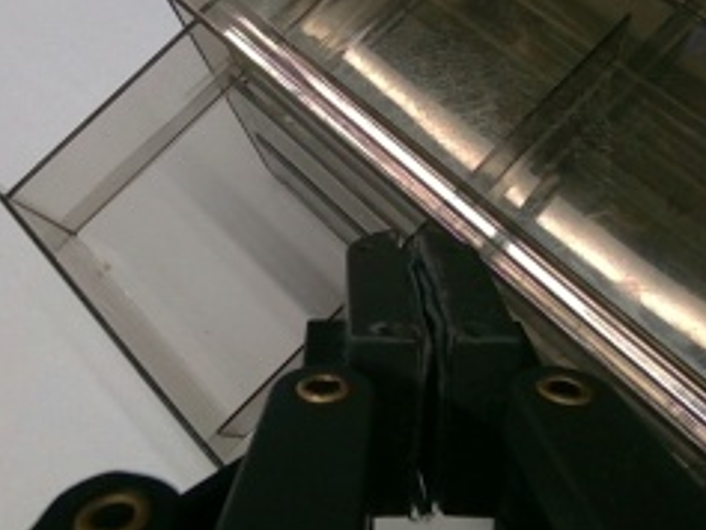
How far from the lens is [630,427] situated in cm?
6.5

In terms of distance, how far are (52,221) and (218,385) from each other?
90 millimetres

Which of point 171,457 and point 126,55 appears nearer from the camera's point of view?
point 171,457

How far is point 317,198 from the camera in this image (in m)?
0.212

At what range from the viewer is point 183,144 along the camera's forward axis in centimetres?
25.6

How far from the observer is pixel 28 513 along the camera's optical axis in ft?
0.734

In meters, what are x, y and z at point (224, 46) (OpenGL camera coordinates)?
(-0.030, 0.051, -0.146)

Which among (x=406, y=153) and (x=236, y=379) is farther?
(x=236, y=379)

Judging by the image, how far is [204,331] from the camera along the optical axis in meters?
0.232

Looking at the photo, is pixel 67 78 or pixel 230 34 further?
pixel 67 78

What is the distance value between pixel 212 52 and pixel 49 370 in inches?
5.75

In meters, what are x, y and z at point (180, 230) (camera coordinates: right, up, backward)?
(-0.066, 0.013, -0.245)

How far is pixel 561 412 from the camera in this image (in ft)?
0.222

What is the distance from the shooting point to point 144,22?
278 mm

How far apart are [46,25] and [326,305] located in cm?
18.9

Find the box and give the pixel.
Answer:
[662,132]

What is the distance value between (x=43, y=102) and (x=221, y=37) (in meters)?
0.167

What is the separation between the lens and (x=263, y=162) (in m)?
0.241
